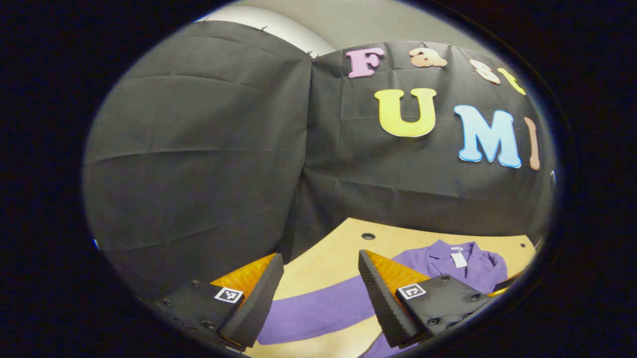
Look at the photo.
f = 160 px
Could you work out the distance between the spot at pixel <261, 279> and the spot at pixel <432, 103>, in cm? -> About 104.3 centimetres
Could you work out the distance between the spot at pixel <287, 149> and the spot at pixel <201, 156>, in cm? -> About 59.9 centimetres
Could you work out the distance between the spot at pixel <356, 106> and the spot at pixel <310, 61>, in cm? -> About 91.1 centimetres
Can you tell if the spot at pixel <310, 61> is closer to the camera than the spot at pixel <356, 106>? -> No
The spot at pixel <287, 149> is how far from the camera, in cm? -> About 108.0 centimetres
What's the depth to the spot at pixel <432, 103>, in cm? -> About 61.5 centimetres
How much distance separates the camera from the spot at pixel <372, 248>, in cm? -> About 49.6 centimetres
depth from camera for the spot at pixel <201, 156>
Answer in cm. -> About 59.9 centimetres
